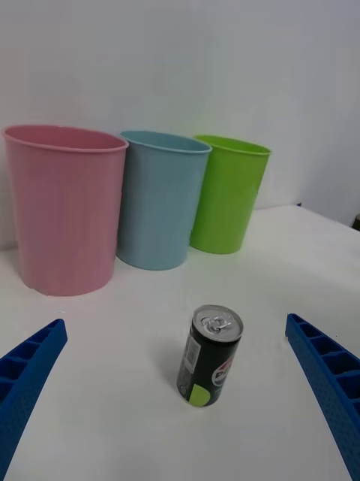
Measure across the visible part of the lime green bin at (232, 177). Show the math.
Real size ≈ 26.8 cm
Edge pixels: (216, 252), (234, 139)
Apparent size = √((234 - 216)² + (252 - 139)²) = 114 px
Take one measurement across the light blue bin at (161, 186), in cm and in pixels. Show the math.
Real size ≈ 26.6 cm
Edge pixels: (161, 269), (166, 133)
Apparent size = √((166 - 161)² + (269 - 133)²) = 136 px
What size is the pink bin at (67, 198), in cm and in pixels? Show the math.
Real size ≈ 26.6 cm
Edge pixels: (48, 295), (66, 127)
Apparent size = √((66 - 48)² + (295 - 127)²) = 169 px
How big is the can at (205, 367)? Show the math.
Real size ≈ 11.3 cm
Edge pixels: (196, 406), (222, 306)
Apparent size = √((222 - 196)² + (406 - 306)²) = 103 px
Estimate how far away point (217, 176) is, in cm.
56.5
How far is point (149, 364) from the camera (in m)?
0.364
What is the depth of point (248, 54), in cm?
63.4
